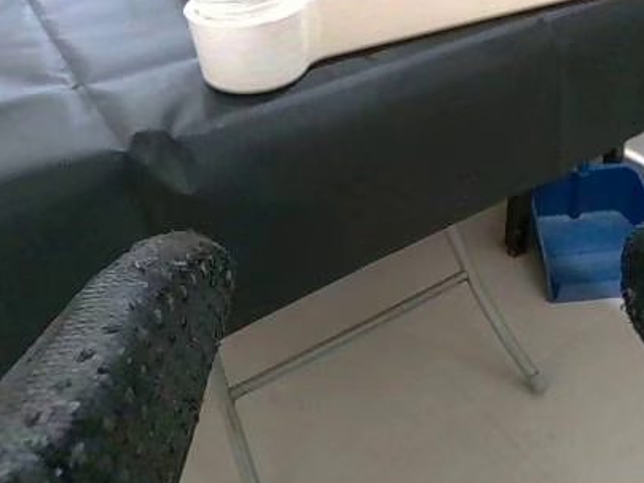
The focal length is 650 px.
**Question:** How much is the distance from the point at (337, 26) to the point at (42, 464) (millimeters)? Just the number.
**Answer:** 300

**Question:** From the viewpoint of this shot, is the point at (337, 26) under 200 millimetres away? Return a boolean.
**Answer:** False

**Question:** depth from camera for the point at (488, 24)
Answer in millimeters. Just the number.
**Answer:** 358

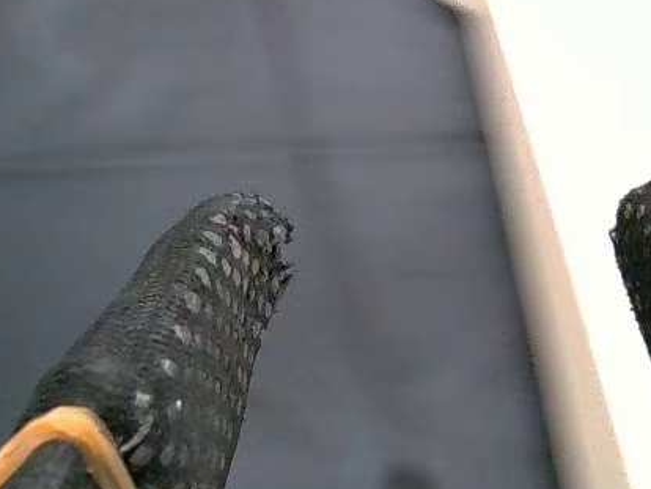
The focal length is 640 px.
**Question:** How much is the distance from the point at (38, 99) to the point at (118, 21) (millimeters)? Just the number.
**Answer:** 65

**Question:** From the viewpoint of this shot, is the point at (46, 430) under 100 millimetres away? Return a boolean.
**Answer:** True

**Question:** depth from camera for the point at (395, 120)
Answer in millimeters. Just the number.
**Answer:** 280

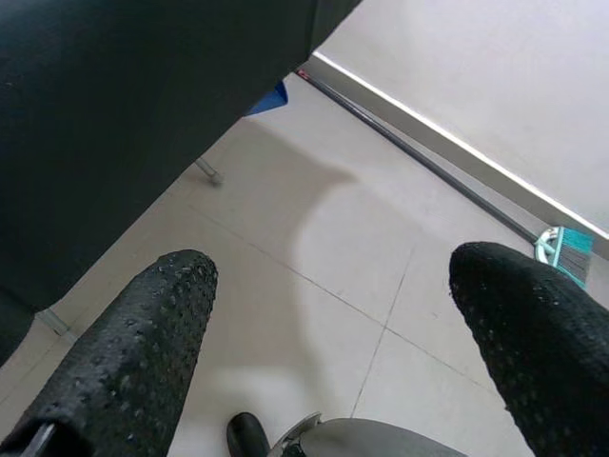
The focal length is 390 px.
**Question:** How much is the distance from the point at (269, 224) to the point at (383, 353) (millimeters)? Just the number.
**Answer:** 393

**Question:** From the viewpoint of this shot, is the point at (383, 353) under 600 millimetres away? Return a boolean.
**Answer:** False

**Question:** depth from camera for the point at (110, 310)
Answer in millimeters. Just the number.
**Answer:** 69

